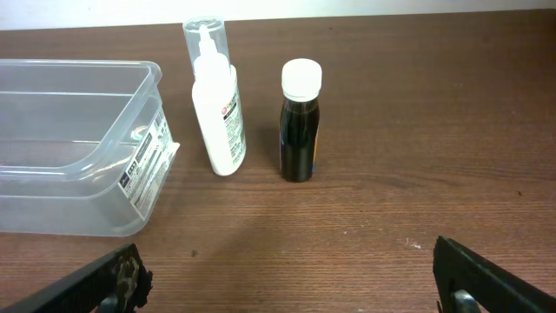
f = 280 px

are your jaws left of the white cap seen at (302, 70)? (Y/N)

Y

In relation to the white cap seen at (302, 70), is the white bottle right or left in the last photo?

left

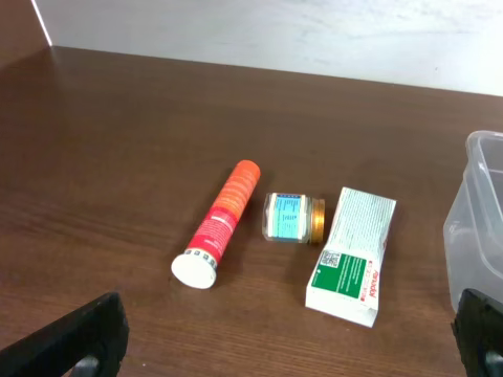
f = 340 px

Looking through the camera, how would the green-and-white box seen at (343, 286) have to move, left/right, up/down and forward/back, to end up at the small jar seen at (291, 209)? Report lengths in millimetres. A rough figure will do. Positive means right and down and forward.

-37, -52, 42

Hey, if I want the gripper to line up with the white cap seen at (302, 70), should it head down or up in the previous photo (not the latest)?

up

